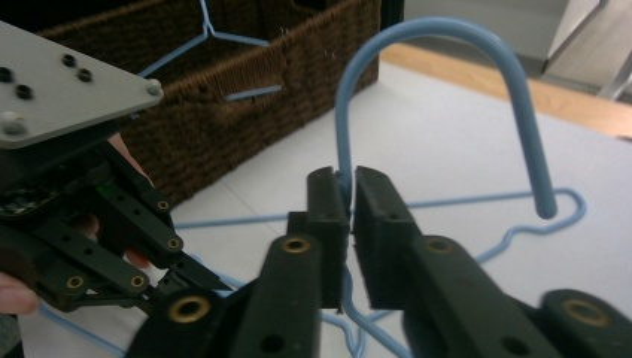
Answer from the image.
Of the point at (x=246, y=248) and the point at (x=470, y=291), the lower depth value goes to the point at (x=470, y=291).
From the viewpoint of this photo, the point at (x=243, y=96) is 0.310 m away.
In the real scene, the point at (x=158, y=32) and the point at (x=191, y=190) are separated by 0.280 m, point to point.
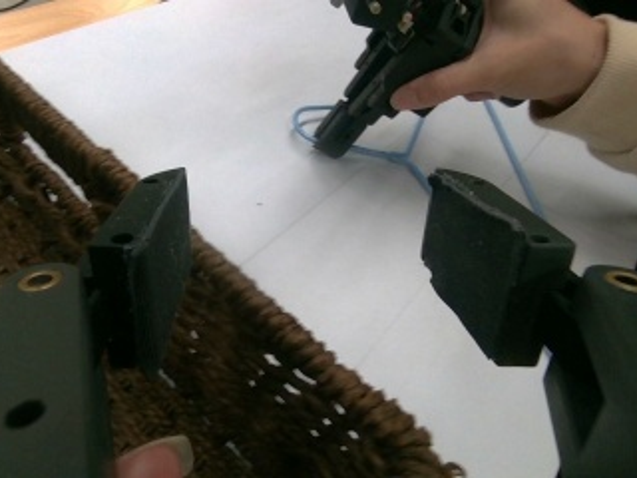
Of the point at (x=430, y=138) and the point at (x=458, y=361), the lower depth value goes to the point at (x=458, y=361).
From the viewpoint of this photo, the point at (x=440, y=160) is 0.372 m away.
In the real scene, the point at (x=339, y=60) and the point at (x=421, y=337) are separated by 0.303 m, point to point.
